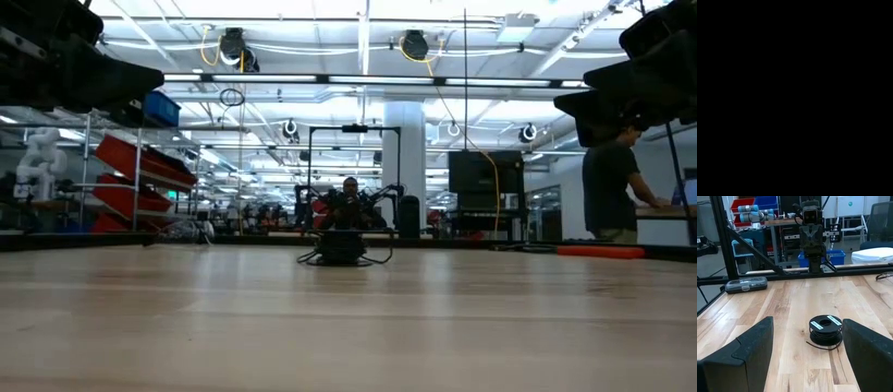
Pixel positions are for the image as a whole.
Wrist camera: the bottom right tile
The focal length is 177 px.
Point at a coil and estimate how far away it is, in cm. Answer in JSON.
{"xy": [825, 331], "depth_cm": 33.5}
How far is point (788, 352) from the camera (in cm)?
33.9
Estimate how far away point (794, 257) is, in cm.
311.9
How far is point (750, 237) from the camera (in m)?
2.41
